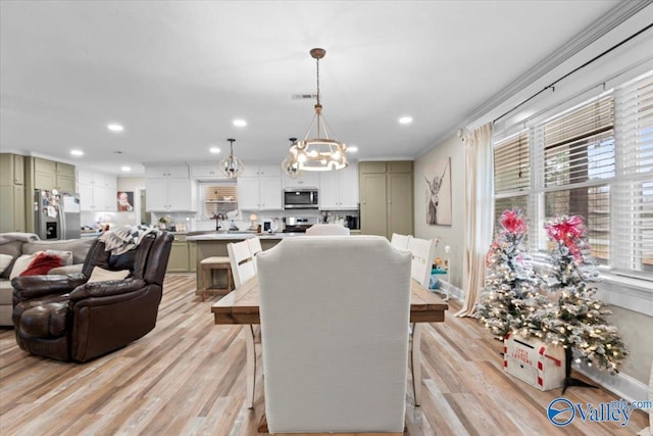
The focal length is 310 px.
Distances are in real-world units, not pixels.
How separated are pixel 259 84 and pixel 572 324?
3.05m

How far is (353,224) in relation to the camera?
6.70 meters

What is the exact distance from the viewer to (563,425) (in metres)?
1.68

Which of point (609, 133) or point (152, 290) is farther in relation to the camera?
point (152, 290)

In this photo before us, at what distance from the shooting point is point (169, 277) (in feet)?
20.3

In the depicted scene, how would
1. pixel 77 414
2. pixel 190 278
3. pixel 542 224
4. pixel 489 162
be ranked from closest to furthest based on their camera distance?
pixel 77 414 < pixel 542 224 < pixel 489 162 < pixel 190 278

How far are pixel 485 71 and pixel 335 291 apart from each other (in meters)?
2.60

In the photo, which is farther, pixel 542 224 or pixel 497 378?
pixel 542 224

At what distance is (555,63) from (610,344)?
2031 mm

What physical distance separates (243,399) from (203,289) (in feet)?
8.94

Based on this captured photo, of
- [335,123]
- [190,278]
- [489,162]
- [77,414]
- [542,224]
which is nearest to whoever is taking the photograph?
[77,414]

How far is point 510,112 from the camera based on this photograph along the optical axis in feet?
10.1

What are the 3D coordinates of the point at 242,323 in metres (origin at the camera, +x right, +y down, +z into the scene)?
(-0.39, 0.48, 1.44)

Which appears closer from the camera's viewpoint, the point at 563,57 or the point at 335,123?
the point at 563,57

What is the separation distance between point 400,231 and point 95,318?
16.8 feet

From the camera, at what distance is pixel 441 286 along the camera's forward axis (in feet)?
16.2

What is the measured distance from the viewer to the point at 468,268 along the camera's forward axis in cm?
372

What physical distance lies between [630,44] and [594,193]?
95 cm

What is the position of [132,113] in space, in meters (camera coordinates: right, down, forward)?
(-2.26, -1.21, 3.62)

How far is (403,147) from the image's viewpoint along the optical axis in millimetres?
5516

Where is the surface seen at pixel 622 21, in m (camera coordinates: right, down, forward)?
(1.78, -1.17, 1.87)

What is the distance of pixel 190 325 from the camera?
334 centimetres

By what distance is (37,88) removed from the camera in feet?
9.51
